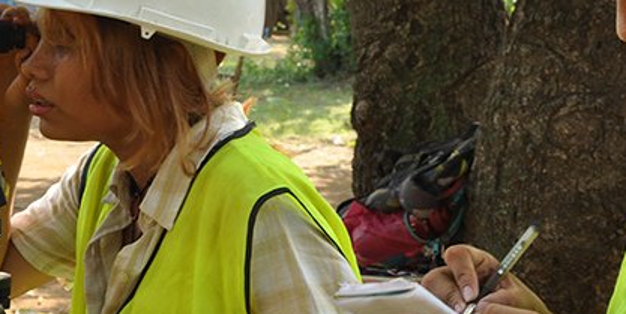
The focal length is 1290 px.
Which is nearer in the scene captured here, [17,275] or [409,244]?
[17,275]

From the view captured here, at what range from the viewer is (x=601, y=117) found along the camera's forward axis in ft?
11.9

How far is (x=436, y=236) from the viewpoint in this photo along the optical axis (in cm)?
397

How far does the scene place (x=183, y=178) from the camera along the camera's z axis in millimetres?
2024

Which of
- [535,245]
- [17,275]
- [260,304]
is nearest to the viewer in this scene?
[260,304]

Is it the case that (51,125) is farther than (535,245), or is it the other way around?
(535,245)

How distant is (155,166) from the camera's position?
2.16 m

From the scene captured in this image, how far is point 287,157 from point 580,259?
65.2 inches

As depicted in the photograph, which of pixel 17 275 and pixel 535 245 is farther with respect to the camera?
pixel 535 245

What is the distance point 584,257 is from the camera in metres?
3.63

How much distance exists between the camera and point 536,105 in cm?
367

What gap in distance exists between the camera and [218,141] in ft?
6.77

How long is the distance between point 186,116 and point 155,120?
0.06 meters

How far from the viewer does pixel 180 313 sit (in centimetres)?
197

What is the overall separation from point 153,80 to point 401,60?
7.34ft

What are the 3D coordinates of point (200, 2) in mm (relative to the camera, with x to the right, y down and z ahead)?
(-189, -259, 2151)

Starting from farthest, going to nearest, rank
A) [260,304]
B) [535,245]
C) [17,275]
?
[535,245], [17,275], [260,304]

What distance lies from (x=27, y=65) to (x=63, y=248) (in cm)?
47

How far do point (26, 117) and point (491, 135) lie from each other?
178 centimetres

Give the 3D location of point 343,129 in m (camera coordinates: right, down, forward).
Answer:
(0.34, -0.31, 14.67)

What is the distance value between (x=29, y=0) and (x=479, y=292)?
915mm

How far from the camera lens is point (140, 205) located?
2094mm

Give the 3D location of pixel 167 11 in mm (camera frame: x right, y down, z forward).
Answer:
(-241, -241, 2129)
